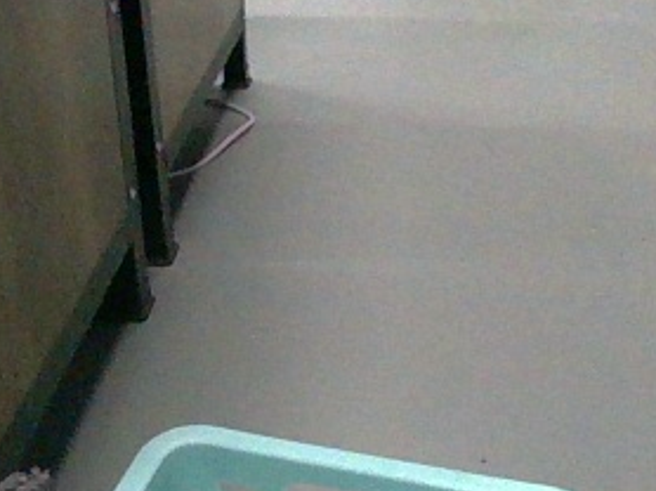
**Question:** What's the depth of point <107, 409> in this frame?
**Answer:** 87.9 centimeters

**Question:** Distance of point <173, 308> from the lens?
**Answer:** 103.2 centimeters

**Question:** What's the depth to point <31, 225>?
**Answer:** 72.2 centimeters

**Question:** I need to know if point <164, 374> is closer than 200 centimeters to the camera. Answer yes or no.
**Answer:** yes

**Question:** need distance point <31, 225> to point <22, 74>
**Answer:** 11.3 centimeters

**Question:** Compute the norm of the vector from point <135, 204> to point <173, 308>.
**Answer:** 12.0 centimeters

